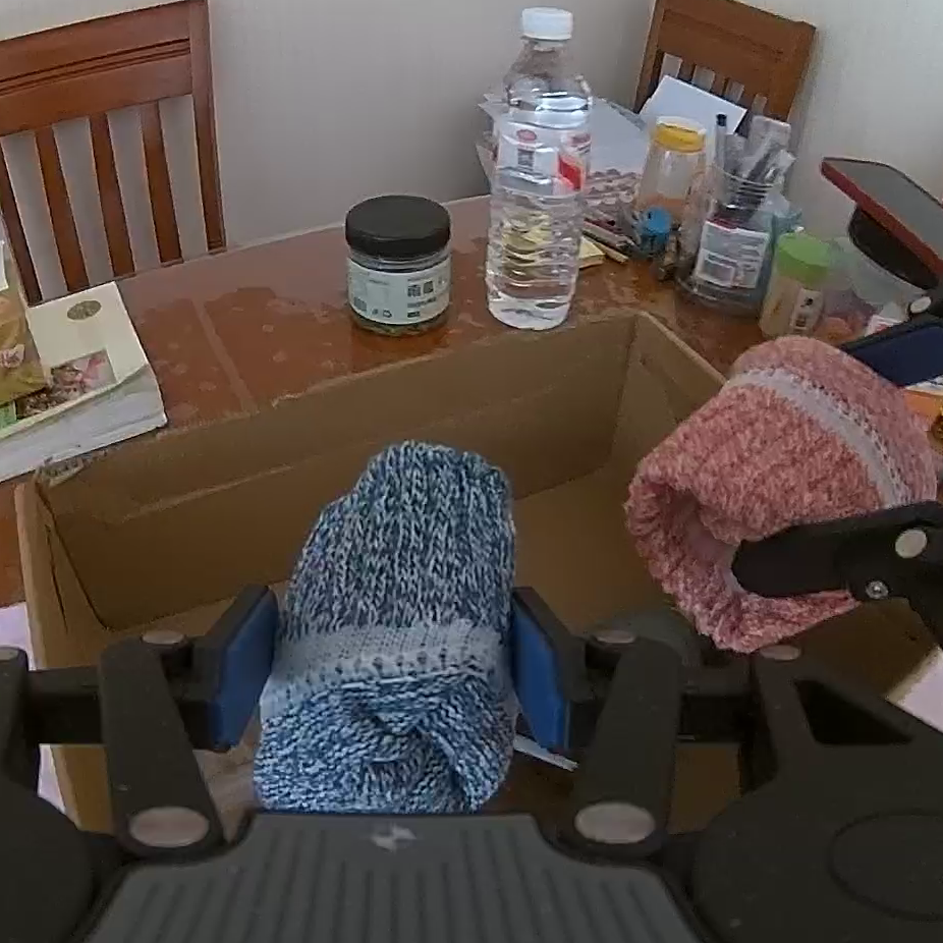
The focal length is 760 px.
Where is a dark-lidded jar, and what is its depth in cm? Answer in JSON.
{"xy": [397, 236], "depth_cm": 47.6}
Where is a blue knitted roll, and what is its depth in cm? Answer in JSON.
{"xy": [386, 706], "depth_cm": 12.0}
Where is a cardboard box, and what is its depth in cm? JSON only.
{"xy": [154, 536], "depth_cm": 31.7}
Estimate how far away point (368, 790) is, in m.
0.119
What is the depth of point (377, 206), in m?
0.509
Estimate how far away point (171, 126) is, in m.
1.103
